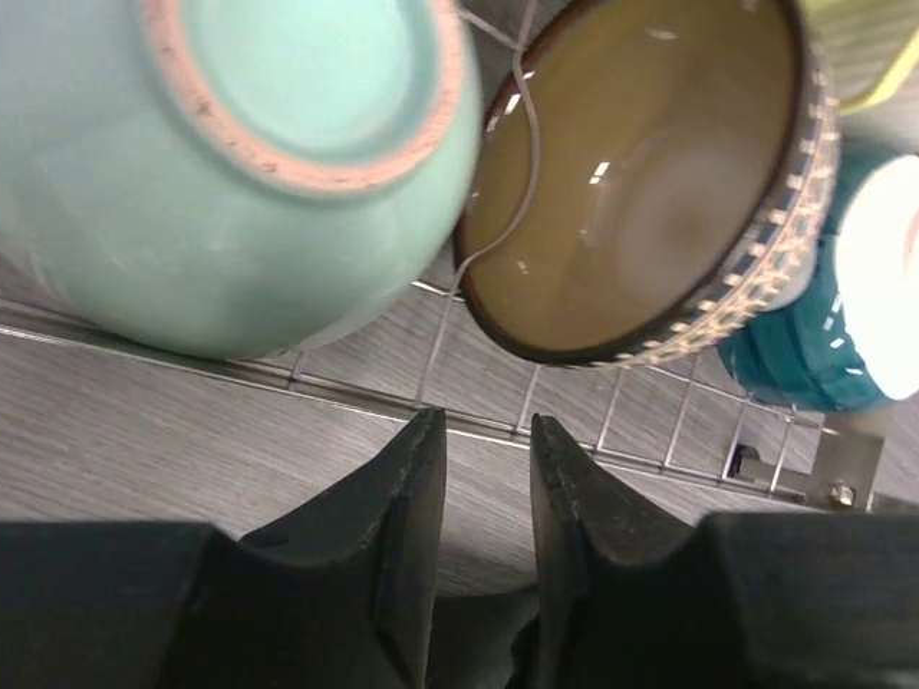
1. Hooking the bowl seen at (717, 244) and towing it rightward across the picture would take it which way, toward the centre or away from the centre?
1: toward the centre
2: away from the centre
2
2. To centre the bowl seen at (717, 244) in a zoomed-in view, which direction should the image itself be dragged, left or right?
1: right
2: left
2
